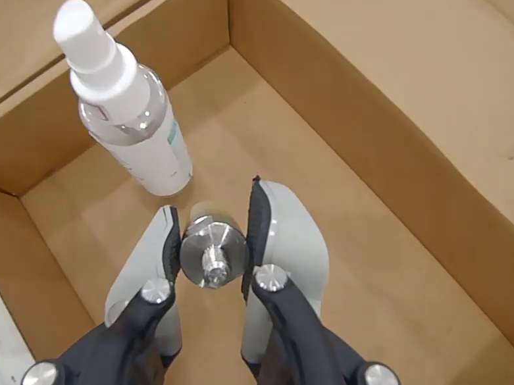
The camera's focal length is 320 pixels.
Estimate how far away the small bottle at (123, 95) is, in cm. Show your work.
True size ≈ 3.7 cm
Edge pixels: (88, 129), (150, 69)
Size in the image = √((150 - 88)² + (129 - 69)²) = 86 px
Depth = focal length × true size / size in the image = 320 × 3.7 / 86 = 13.8 cm
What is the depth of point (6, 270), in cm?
16.3
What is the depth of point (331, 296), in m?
0.203
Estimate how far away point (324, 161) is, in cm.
22.4
